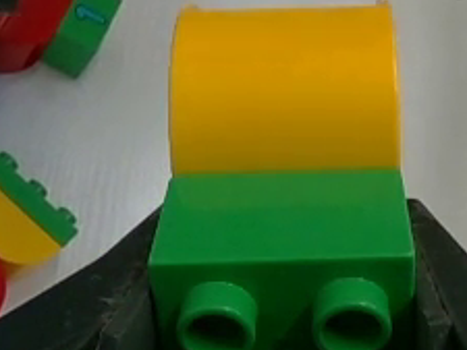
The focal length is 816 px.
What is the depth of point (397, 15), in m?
0.503
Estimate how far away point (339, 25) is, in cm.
12.1
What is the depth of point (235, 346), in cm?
10.3
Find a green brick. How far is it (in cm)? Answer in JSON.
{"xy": [285, 292], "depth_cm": 10.4}
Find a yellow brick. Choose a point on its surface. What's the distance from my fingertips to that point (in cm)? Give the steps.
Where the fingertips would meet: pixel (296, 217), depth ≈ 14.9 cm
Yellow brick: pixel (285, 86), depth ≈ 11.5 cm
Forward = object depth - fingertip depth = 11.5 - 14.9 = -3.4 cm
Right of the fingertips ≈ 0.0 cm
Down from the fingertips ≈ -2.3 cm
Straight-line distance = √(forward² + right² + down²) = √((-3.4)² + 0.0² + (-2.3)²) = 4.1 cm
